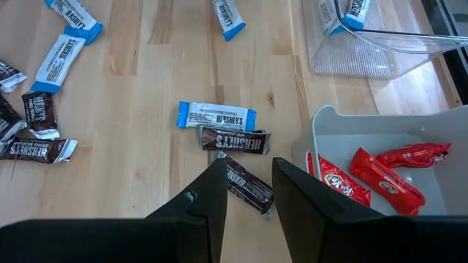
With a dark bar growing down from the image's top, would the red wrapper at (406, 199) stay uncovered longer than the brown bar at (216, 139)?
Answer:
Yes
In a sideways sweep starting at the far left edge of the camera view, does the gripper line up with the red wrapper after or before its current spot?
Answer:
After
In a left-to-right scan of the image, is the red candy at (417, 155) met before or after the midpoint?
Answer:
After
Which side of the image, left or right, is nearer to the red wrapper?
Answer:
Right
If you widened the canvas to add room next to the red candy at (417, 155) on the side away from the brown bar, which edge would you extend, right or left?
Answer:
Right
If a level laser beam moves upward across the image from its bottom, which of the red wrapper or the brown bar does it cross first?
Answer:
The red wrapper
